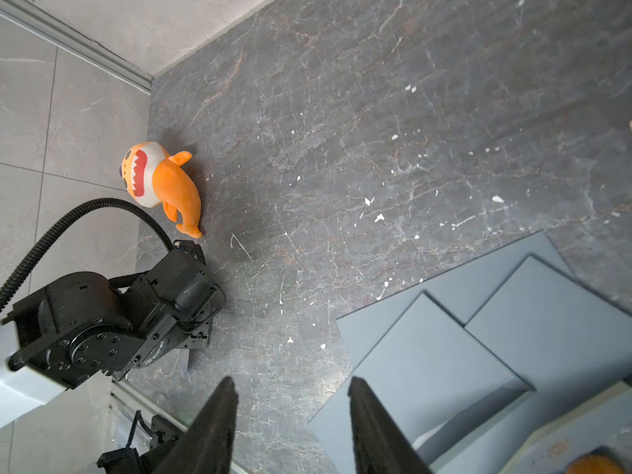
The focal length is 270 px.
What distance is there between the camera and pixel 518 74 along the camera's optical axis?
0.265 meters

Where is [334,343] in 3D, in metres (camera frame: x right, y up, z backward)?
(0.022, -0.126, -0.337)

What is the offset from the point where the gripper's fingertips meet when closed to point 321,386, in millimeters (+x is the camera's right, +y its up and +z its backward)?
(12, -128, -246)

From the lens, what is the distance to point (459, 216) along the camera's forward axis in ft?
0.917

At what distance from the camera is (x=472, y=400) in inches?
10.26

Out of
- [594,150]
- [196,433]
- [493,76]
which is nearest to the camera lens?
[196,433]

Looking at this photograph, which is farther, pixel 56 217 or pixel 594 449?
pixel 56 217

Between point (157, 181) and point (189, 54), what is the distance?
0.297 metres

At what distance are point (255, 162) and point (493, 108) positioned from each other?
317 millimetres

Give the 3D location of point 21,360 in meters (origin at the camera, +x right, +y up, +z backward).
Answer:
(-0.217, -0.085, -0.179)

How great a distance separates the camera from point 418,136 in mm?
306

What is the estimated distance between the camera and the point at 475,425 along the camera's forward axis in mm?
258

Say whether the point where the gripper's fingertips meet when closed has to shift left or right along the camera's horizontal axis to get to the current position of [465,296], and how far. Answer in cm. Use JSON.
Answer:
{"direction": "right", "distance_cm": 15.1}

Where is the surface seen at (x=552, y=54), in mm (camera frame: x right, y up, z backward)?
(210, 152, -254)

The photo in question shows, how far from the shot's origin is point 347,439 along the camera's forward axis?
0.319m

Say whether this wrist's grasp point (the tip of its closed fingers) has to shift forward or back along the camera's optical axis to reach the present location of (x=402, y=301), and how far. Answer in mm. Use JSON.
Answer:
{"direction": "forward", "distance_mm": 204}

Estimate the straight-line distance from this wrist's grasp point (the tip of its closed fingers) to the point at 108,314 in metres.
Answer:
0.205

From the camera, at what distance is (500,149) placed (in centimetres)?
26.7

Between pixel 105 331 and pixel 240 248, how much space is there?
239 mm

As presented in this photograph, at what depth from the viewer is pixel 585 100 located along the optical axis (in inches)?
9.48

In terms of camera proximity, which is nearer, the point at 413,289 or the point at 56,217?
the point at 413,289

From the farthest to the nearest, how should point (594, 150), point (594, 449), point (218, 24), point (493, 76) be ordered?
point (218, 24)
point (493, 76)
point (594, 150)
point (594, 449)

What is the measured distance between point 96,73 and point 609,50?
0.867m

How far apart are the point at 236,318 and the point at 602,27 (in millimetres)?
503

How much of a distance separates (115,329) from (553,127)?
1.371ft

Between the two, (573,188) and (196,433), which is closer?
(196,433)

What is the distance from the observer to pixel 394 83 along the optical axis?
0.324 meters
